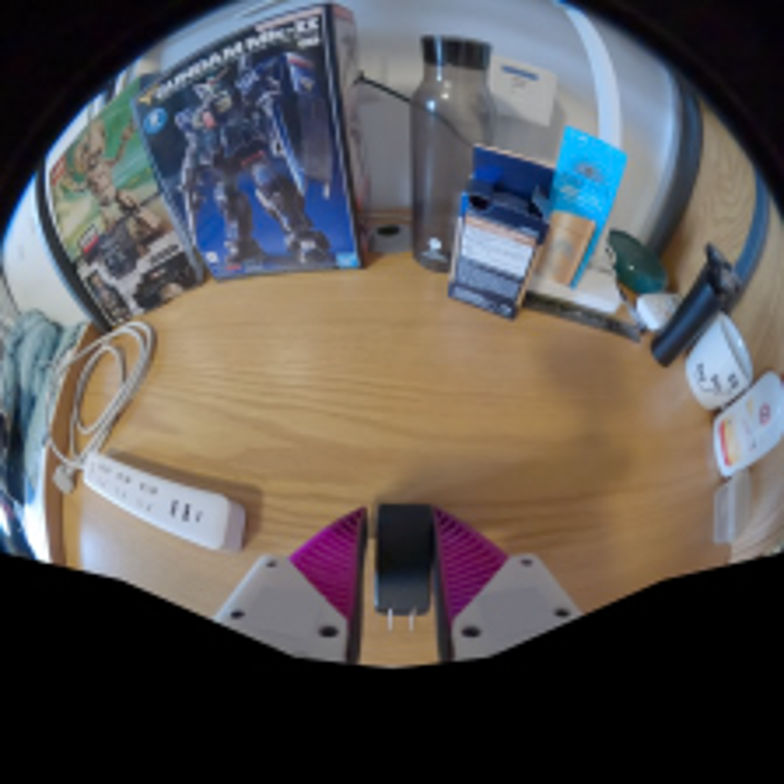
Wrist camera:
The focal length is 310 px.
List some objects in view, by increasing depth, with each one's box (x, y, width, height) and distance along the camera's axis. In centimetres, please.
- white power strip: [84, 452, 161, 98]; 17.1 cm
- dark blue box: [448, 147, 105, 171]; 18.0 cm

